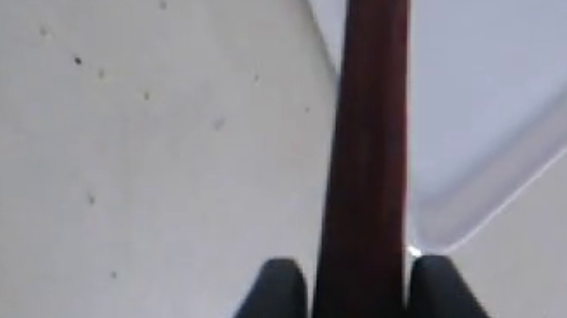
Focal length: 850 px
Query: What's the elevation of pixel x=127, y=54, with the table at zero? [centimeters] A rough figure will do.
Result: 0 cm
